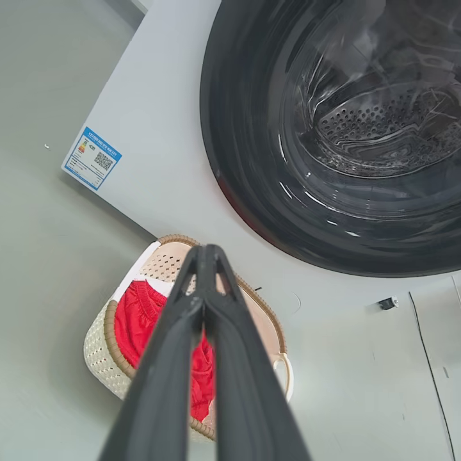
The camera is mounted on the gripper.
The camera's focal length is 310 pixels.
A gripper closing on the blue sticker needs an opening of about 7.0 centimeters.
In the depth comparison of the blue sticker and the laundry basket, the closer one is the laundry basket.
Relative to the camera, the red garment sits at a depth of 48.4 centimeters.
